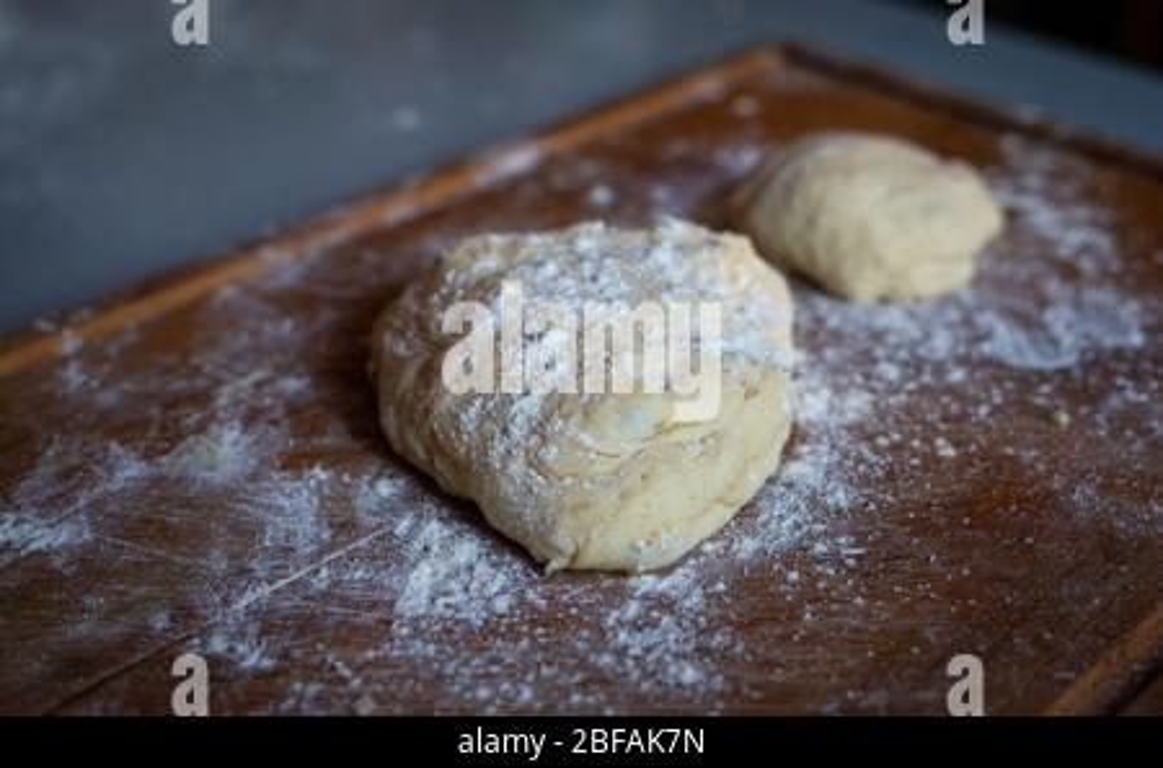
Does pixel 404,536 appear deeper in the image than pixel 846,303? True or false?
false
what is distance of the raw bread dough near 595,438 to the camera
[cm] Just the number.
68.5
the depth at pixel 598,402 in cm? Just the number.
68.8
